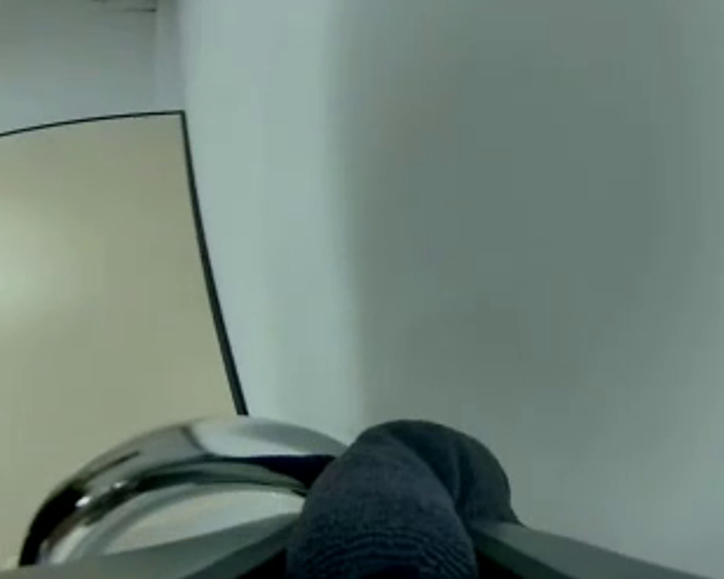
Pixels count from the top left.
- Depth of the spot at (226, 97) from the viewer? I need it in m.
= 0.542
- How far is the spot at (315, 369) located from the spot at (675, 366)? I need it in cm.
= 33.5
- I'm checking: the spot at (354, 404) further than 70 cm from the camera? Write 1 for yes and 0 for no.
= 0
